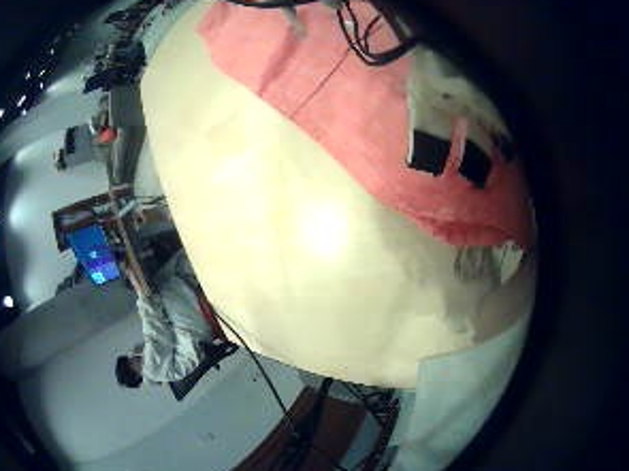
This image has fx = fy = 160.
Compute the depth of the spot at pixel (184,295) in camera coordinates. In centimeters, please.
about 65.6 cm
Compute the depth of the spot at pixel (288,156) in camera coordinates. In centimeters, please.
about 13.3 cm
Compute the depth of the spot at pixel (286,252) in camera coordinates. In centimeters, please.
about 16.3 cm
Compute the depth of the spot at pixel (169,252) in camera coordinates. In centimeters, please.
about 122.4 cm
